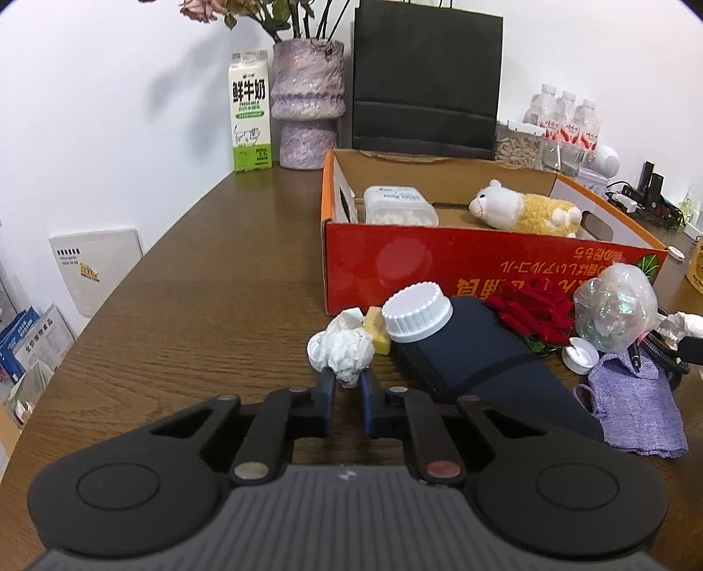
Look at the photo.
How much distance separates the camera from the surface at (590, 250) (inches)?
Approx. 7.8 in
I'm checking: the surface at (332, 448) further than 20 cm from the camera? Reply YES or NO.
NO
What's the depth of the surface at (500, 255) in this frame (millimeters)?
Approx. 200 mm
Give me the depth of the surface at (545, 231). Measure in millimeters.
Approx. 293 mm
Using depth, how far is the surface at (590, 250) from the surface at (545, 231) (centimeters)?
Approx. 10.3 cm
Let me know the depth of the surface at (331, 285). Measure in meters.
Approx. 0.215 m
